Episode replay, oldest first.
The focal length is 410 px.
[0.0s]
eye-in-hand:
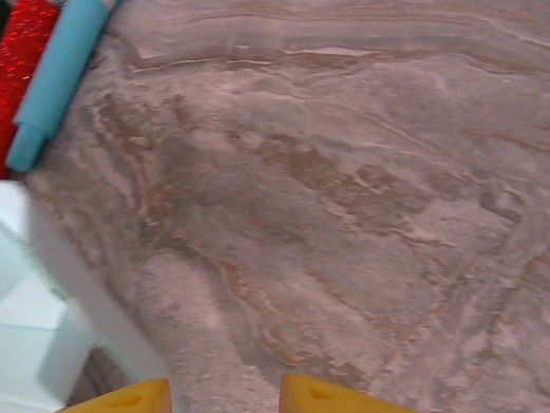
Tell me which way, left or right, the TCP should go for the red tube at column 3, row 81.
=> Relative to the end effector, the red tube at column 3, row 81 falls on the left.
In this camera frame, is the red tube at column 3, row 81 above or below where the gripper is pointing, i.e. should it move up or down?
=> The gripper, to aim squarely at the red tube at column 3, row 81, must move in the image up.
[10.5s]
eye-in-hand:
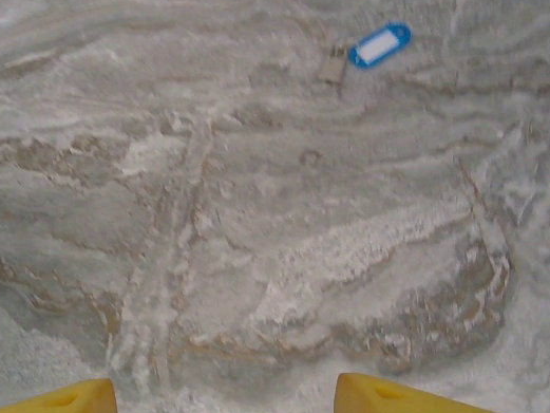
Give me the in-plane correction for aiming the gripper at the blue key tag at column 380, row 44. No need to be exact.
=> The in-plane displacement between the gripper axis and the blue key tag at column 380, row 44 amounts to 12 centimeters to the right and 7 centimeters up.
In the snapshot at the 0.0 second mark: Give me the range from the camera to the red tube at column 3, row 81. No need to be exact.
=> The z-distance from the camera to the red tube at column 3, row 81 is 34 centimeters.
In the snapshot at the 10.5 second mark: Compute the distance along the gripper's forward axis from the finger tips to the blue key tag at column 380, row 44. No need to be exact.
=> The approach depth from the fingertips to the blue key tag at column 380, row 44 is about 26 centimeters.
